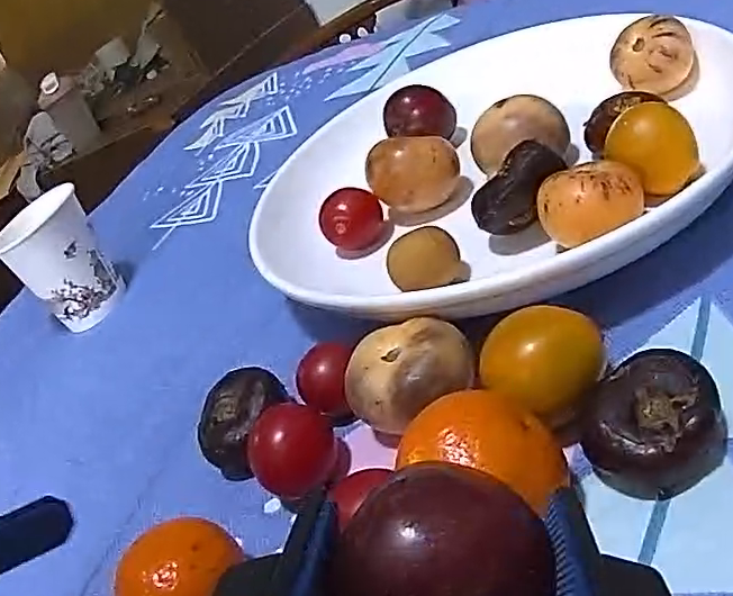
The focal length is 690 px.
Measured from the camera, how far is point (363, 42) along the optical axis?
0.68 m

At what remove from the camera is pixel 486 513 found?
0.11 meters

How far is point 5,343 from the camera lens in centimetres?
50.9

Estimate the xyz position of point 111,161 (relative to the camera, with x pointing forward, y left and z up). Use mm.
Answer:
(1328, 522, 279)

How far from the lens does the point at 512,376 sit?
0.20 metres

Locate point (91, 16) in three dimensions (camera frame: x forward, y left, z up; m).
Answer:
(1.354, 0.616, 0.618)

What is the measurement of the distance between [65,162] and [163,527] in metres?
1.38

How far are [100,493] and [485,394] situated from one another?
20.8 cm

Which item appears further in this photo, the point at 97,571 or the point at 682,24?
the point at 682,24

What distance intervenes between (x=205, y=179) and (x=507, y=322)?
0.42m

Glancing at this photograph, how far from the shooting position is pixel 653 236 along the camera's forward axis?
219 mm

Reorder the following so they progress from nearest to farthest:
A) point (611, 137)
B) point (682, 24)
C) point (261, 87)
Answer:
1. point (611, 137)
2. point (682, 24)
3. point (261, 87)

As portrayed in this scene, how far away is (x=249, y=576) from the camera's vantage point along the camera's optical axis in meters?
0.09

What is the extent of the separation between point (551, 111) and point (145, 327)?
0.27 metres

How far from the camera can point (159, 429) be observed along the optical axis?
31.7cm

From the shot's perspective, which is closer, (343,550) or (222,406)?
(343,550)

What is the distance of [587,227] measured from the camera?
0.23 metres
